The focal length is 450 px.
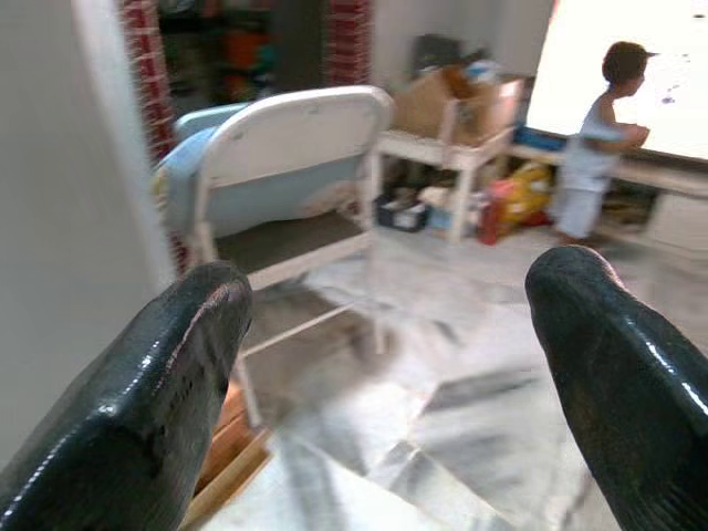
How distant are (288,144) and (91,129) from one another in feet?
1.11

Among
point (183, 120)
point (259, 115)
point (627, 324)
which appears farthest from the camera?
point (183, 120)

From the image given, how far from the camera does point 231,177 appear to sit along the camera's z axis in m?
0.83

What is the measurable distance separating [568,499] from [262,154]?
921 mm

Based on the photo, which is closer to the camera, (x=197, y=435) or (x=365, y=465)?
(x=197, y=435)

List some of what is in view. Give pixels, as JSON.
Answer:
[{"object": "small white table", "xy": [448, 149]}]

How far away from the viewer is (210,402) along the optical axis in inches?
3.11

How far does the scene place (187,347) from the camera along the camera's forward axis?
6.9 centimetres

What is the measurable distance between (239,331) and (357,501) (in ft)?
3.07

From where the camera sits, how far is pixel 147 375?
0.199 feet

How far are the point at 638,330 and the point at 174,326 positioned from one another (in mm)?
71

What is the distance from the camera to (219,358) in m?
0.08

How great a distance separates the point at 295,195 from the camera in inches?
39.42

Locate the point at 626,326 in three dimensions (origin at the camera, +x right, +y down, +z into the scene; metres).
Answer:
(0.042, 0.010, 0.069)

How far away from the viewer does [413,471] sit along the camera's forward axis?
37.73 inches

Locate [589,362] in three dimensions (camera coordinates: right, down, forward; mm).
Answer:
(40, 18, 77)

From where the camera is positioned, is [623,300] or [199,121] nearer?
[623,300]

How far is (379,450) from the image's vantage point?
3.280 feet
